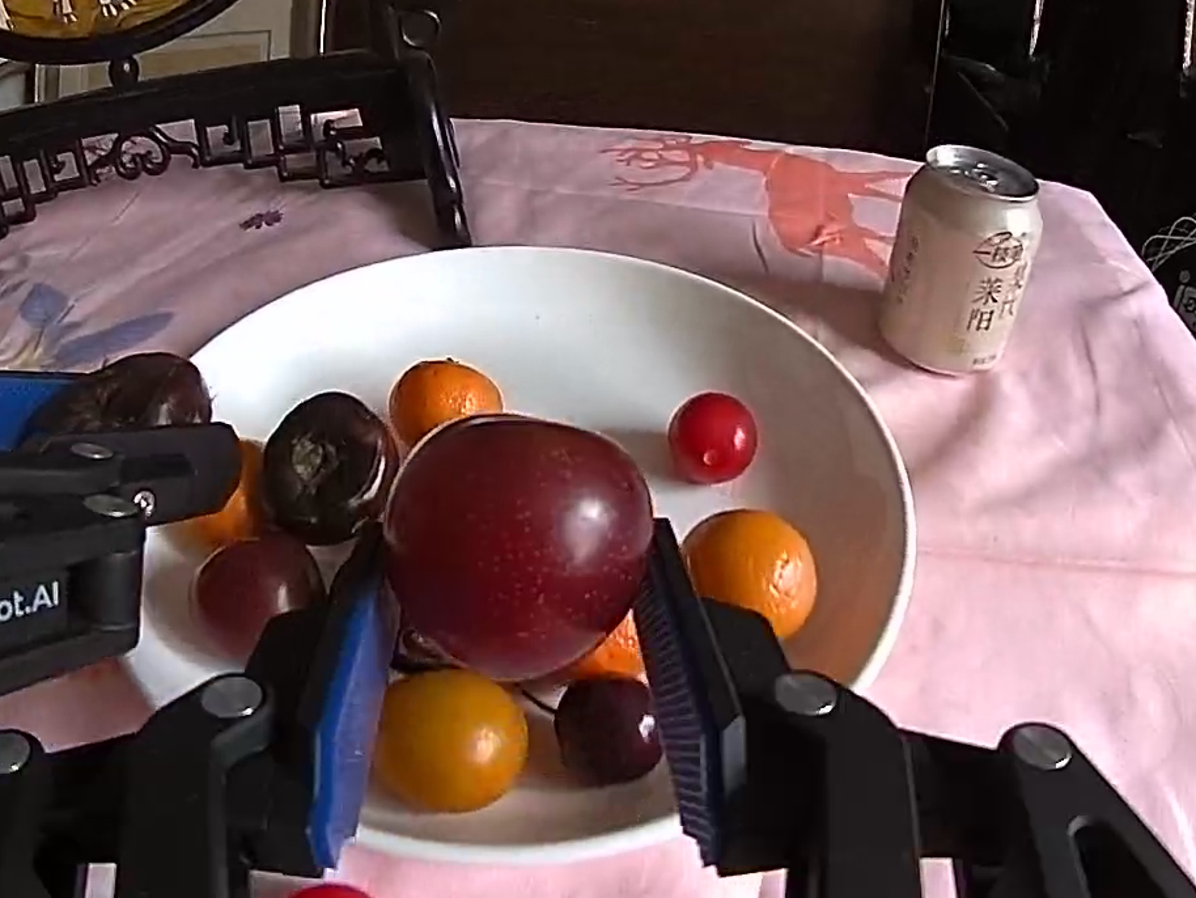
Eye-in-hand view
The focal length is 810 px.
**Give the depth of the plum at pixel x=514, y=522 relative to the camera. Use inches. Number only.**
3.8

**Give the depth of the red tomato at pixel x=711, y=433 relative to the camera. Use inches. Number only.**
10.2

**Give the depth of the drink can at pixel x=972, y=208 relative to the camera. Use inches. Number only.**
11.3

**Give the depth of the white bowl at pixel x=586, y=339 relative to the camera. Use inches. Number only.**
13.1

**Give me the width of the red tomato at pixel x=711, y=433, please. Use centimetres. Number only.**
3.0

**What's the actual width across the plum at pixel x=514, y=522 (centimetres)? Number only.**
3.5

